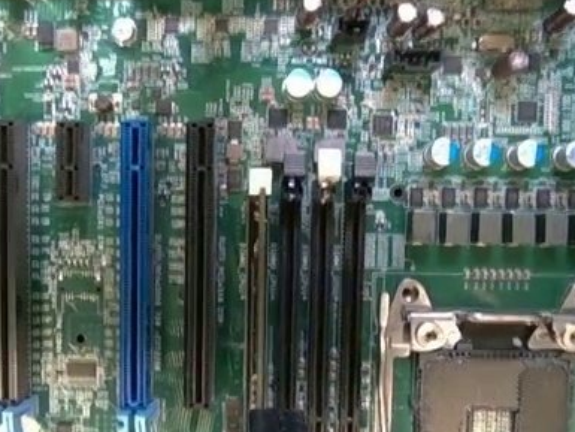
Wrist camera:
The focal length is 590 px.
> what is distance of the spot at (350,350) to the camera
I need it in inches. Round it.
7 inches
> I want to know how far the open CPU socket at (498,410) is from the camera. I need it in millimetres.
192 millimetres
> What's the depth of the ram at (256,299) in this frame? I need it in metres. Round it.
0.18 metres
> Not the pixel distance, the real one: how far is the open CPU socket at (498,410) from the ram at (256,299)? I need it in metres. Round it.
0.09 metres
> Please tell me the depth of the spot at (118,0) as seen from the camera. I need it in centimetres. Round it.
19 centimetres
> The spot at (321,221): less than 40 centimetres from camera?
Yep
